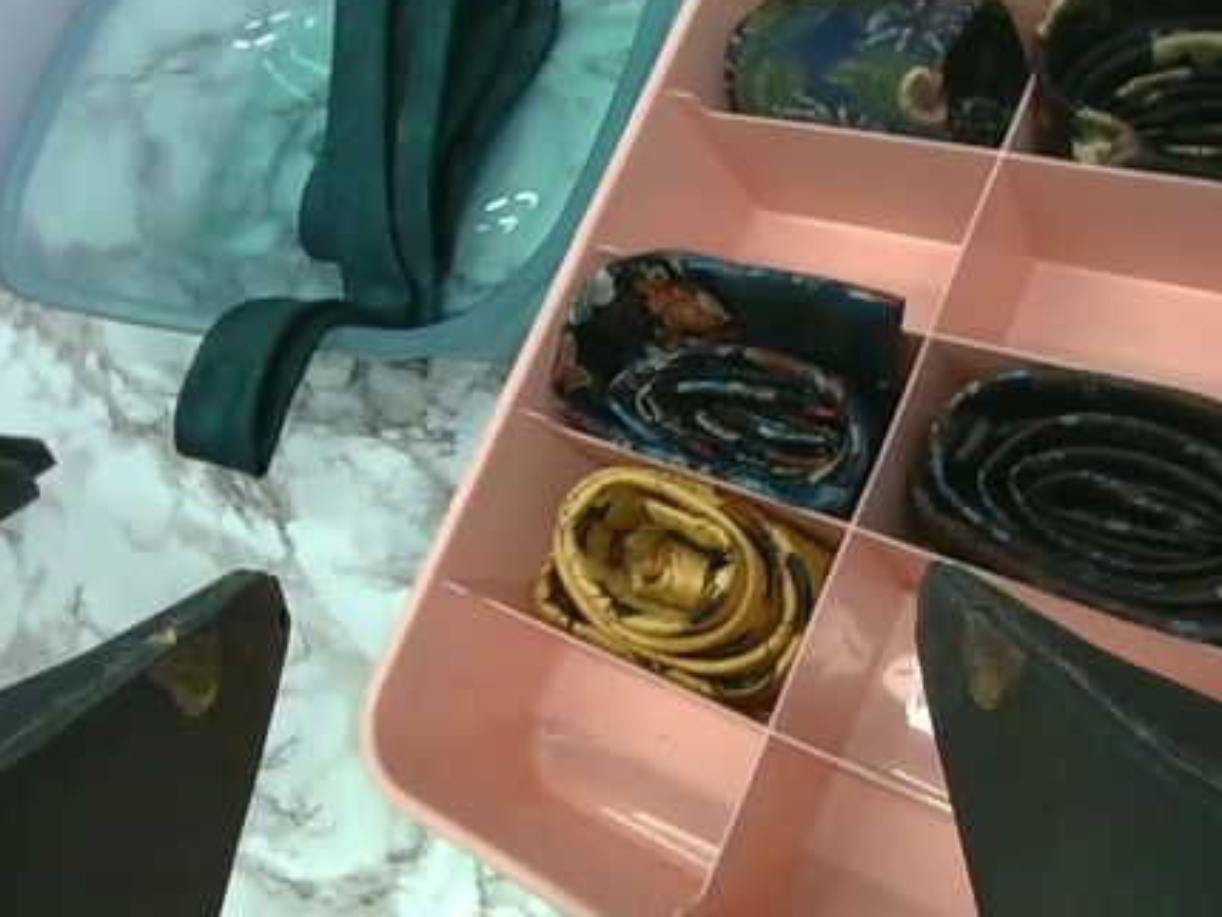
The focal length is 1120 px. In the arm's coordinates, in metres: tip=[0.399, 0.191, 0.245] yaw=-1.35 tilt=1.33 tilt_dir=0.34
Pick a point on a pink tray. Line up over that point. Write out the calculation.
Pink tray: pixel (776, 864)
Spot straight below the gripper: (954, 789)
Gap right in the picture ≈ -0.049 m
Gap up in the picture ≈ -0.020 m
Picture right, in the arm's axes = (cos(yaw), sin(yaw)) = (cos(-1.35), sin(-1.35)) = (0.219, -0.976)
Picture up, in the arm's axes = (-sin(yaw), cos(yaw)) = (0.976, 0.219)
Move = gap right × picture right + gap up × picture up = -0.049 × (0.219, -0.976) + (-0.020) × (0.976, 0.219) = (-0.030, 0.043) m
Target = tip + move = (0.399, 0.191) + (-0.030, 0.043) = (0.369, 0.234) m
Length of the move = √((-0.030)² + 0.043²) = 0.052 m
Lined up to begin with (within 0.02 m)? 0.052 ≥ 0.02, so no
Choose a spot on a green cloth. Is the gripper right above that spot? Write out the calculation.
Green cloth: pixel (445, 12)
Spot straight below the gripper: (954, 789)
Gap right in the picture ≈ -0.161 m
Gap up in the picture ≈ 0.327 m
Picture right, in the arm's axes = (cos(yaw), sin(yaw)) = (cos(-1.35), sin(-1.35)) = (0.219, -0.976)
Picture up, in the arm's axes = (-sin(yaw), cos(yaw)) = (0.976, 0.219)
Move = gap right × picture right + gap up × picture up = -0.161 × (0.219, -0.976) + 0.327 × (0.976, 0.219) = (0.284, 0.229) m
Target = tip + move = (0.399, 0.191) + (0.284, 0.229) = (0.683, 0.420) m
Length of the move = √(0.284² + 0.229²) = 0.365 m
Lined up (within 0.02 m)? 0.365 ≥ 0.02, so no
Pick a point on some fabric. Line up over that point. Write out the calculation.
Fabric: pixel (927, 66)
Spot straight below the gripper: (954, 789)
Gap right in the picture ≈ 0.036 m (as if seen from straight overhead; perspective puts the point's pixel left of the landing spot)
Gap up in the picture ≈ 0.191 m
Picture right, in the arm's axes = (cos(yaw), sin(yaw)) = (cos(-1.35), sin(-1.35)) = (0.219, -0.976)
Picture up, in the arm's axes = (-sin(yaw), cos(yaw)) = (0.976, 0.219)
Move = gap right × picture right + gap up × picture up = 0.036 × (0.219, -0.976) + 0.191 × (0.976, 0.219) = (0.194, 0.007) m
Target = tip + move = (0.399, 0.191) + (0.194, 0.007) = (0.593, 0.198) m
Length of the move = √(0.194² + 0.007²) = 0.194 m
Lined up to begin with (within 0.02 m)? 0.194 ≥ 0.02, so no
